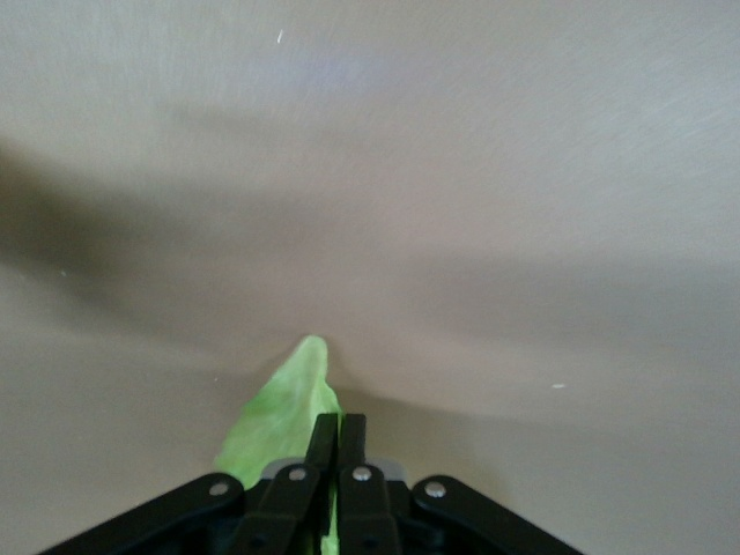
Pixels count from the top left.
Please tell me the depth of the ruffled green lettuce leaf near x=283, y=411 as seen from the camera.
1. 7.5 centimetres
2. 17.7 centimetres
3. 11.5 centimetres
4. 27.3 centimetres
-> 2
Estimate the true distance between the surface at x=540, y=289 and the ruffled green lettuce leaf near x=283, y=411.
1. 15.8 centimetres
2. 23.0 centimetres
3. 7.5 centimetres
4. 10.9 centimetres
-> 4
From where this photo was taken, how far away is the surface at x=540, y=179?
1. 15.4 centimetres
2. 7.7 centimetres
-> 1
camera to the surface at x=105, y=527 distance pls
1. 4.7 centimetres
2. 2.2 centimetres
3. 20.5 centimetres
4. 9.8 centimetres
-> 4
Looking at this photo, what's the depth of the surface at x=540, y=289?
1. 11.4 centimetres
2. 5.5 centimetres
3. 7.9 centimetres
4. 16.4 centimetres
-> 4
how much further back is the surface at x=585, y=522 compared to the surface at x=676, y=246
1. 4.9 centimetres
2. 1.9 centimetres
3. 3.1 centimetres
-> 3
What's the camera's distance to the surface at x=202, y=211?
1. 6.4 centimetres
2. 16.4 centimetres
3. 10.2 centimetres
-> 2
